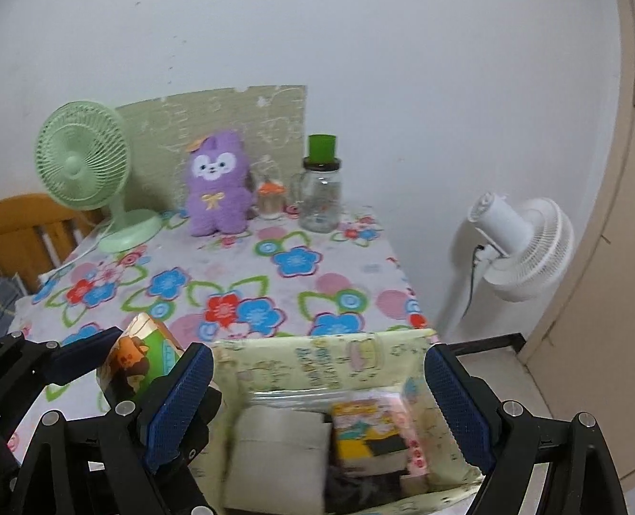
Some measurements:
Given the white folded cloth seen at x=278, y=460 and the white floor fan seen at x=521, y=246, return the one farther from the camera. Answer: white floor fan
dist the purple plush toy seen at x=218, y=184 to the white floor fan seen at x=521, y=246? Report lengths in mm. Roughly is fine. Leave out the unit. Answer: 687
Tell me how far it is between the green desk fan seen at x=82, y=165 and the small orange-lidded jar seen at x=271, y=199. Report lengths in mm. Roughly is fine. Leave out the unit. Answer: 388
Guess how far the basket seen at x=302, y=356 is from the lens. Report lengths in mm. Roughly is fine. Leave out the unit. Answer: 241
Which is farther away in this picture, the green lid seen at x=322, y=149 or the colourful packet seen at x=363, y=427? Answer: green lid
